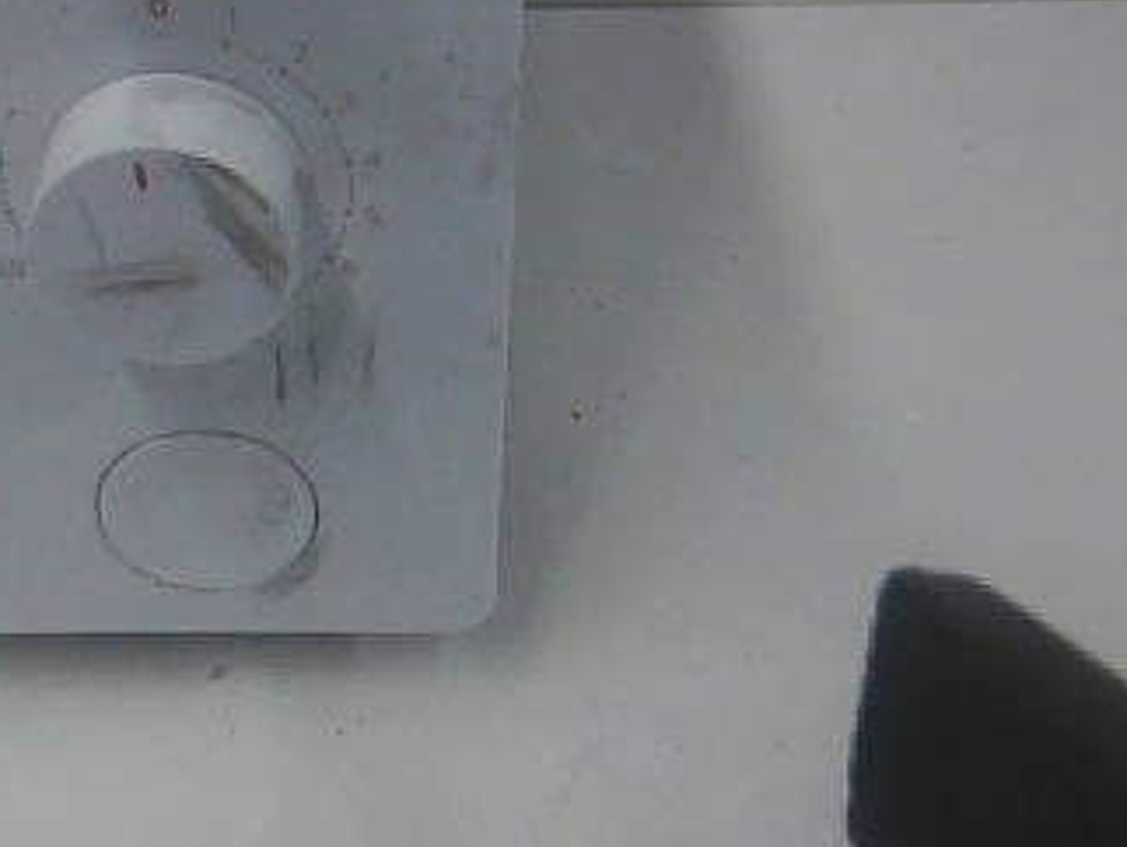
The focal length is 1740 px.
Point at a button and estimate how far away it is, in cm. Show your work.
Pixel: (204, 516)
Opposite edges: (96, 512), (316, 512)
Apparent size = 316 - 96 = 220 px
True size: about 3.5 cm
Distance = focal length * true size / apparent size = 1740 * 3.5 / 220 = 27.7 cm
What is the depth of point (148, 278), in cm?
23.1
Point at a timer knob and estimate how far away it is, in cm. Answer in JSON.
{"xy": [162, 211], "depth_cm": 22.5}
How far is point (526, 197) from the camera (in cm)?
43.2
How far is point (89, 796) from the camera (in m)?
0.294
